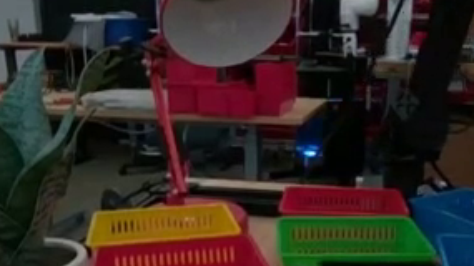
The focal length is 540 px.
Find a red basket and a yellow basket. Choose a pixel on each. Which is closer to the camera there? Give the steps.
Red basket: at (331, 201), depth ≈ 73.8 cm
Yellow basket: at (160, 223), depth ≈ 66.7 cm
Depths: 66.7 < 73.8
Answer: yellow basket
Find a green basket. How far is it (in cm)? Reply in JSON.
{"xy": [320, 240], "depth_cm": 65.9}
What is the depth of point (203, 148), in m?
3.095
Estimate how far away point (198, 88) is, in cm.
197.6
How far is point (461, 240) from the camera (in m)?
0.644
